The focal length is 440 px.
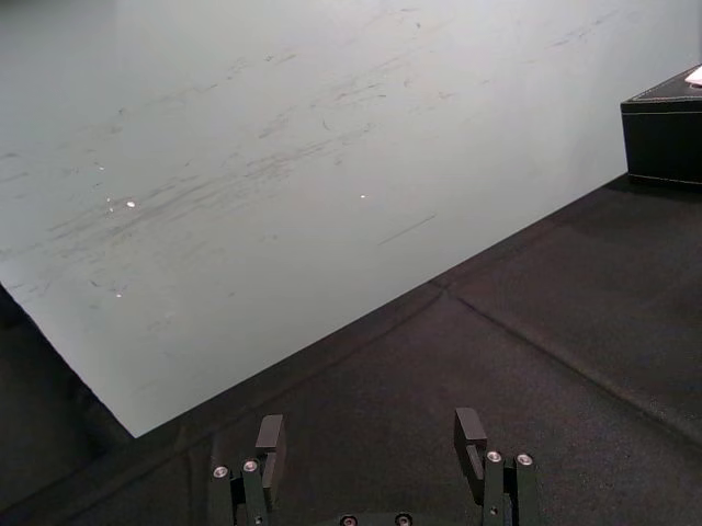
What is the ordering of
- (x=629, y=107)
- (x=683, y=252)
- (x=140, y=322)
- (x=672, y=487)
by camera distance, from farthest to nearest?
(x=140, y=322), (x=629, y=107), (x=683, y=252), (x=672, y=487)

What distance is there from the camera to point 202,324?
67.4 centimetres

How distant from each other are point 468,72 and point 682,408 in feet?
1.88

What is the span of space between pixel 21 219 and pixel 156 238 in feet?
0.58

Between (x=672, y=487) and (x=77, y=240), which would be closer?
(x=672, y=487)

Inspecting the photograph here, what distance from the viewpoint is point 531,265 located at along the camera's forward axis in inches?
20.51

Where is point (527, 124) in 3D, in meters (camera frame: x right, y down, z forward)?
(0.296, -0.239, 0.745)

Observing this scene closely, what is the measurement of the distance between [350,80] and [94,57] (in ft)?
1.12

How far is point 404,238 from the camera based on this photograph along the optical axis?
731mm

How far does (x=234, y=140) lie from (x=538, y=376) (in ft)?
1.60

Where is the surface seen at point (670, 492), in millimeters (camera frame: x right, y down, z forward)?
(162, 118, 221)

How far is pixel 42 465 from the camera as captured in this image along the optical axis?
0.57 metres

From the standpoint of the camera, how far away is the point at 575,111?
0.77 meters

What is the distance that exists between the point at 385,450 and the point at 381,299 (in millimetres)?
393

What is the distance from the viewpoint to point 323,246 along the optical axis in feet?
2.27

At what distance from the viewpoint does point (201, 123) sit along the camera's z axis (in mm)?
597

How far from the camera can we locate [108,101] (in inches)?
22.62

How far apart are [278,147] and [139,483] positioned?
1.495 feet

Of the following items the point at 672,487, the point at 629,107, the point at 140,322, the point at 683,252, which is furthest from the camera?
the point at 140,322

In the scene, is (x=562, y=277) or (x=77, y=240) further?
(x=77, y=240)

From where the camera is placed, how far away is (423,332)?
1.639 feet

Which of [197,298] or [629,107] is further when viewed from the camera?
[197,298]

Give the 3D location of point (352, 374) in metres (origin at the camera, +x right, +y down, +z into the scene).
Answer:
(-0.002, 0.124, 0.486)
